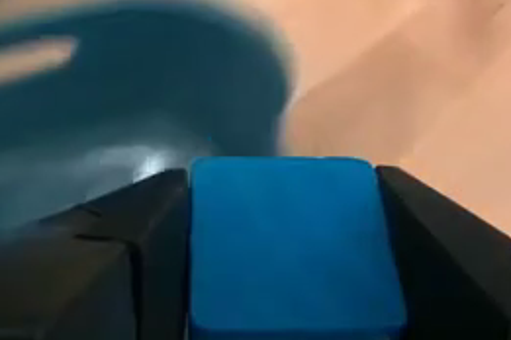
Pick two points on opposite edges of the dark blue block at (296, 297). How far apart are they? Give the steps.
Actual size: about 2.9 cm
Endpoints: (190, 297), (402, 297)
Size in pixels = 402 - 190 = 212 px
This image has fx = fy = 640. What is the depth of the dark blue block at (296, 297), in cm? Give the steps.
Distance = focal length * actual size / size in pixels = 640 * 2.9 / 212 = 8.8 cm
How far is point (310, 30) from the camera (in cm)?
22.9
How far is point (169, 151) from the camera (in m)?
0.210
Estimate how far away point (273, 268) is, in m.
0.087
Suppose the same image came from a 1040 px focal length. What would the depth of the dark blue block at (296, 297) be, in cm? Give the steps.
Distance = focal length * actual size / size in pixels = 1040 * 2.9 / 212 = 14.2 cm
